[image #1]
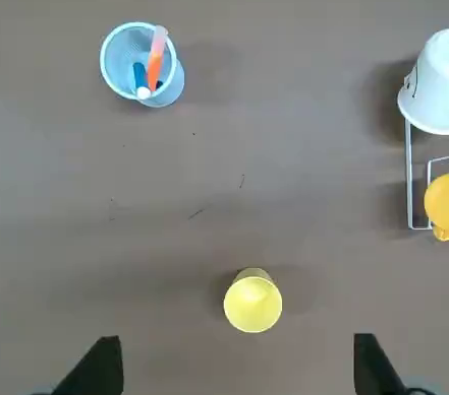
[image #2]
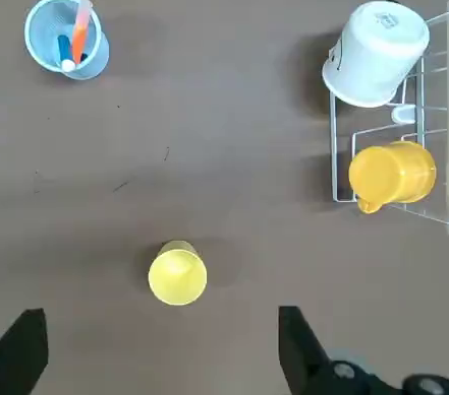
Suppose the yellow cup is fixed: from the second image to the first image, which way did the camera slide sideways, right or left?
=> left
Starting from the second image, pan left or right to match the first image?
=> left
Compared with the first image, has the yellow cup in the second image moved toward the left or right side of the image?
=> left
